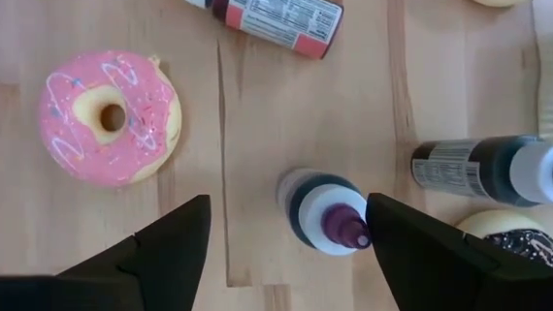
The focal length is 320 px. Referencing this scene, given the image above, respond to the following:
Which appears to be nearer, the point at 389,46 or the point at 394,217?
the point at 394,217

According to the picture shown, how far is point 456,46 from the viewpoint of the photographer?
227 millimetres

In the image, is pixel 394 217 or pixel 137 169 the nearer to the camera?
pixel 394 217

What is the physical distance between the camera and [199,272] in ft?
0.30

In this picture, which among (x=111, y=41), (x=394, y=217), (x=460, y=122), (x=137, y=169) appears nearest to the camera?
(x=394, y=217)

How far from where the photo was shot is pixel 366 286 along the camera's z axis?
0.22 meters

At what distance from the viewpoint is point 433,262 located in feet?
0.24

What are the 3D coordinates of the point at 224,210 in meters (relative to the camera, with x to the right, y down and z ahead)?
(-0.035, 0.037, 0.212)

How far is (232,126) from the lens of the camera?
213 millimetres

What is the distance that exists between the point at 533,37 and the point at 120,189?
0.31 metres

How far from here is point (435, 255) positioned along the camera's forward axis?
7.2 centimetres

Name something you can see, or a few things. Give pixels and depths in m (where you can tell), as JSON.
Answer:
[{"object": "upright purple-capped bottle", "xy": [326, 213], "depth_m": 0.118}, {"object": "pink frosted donut", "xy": [109, 116], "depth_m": 0.199}, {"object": "chocolate donut", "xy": [510, 242]}]

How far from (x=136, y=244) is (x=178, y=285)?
0.01m

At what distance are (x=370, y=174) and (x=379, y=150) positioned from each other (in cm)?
1.8

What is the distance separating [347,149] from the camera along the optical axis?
22.0 cm

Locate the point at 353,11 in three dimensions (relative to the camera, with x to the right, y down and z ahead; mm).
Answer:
(54, -101, 220)

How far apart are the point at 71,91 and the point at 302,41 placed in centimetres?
13.7

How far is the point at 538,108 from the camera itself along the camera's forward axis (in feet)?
0.76
